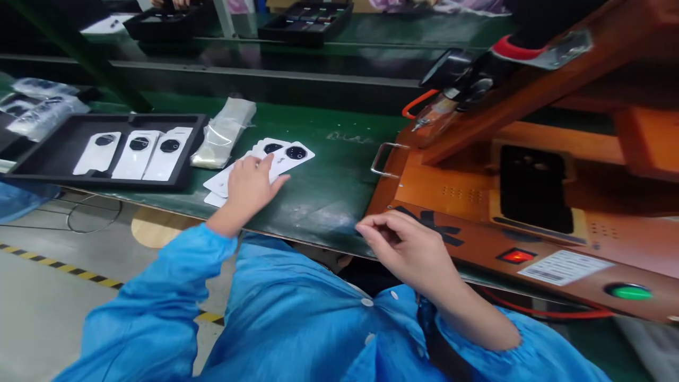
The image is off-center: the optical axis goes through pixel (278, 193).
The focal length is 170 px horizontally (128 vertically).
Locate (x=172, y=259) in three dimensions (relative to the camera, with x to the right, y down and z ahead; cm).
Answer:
(-15.3, 12.7, 24.7)

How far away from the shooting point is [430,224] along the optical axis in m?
0.26

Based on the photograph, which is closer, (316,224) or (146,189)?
(316,224)

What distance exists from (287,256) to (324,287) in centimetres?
13.1

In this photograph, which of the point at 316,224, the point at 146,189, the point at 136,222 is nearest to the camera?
the point at 316,224

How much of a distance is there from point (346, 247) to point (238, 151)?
0.38 m

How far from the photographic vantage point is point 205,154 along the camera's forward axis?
0.40 meters

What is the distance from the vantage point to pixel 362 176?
0.40m

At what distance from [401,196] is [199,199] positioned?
38.5cm

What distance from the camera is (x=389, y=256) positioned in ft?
0.64

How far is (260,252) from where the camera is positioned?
1.651ft

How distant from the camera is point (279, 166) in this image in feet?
1.36

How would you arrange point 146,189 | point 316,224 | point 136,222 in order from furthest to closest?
point 136,222 → point 146,189 → point 316,224

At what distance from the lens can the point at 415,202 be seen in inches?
10.03

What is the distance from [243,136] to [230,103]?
0.14 m

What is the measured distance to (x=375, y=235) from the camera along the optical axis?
0.703 feet

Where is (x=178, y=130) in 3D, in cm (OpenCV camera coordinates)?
(-26.4, -22.2, 45.5)

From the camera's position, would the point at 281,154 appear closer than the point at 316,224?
No

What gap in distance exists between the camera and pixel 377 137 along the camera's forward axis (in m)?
0.45

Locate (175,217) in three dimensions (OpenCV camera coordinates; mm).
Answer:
(-409, 131, 686)

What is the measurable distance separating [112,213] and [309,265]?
4.994 feet

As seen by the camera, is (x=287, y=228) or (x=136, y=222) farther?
(x=136, y=222)

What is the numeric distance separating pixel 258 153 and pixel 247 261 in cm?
39.5
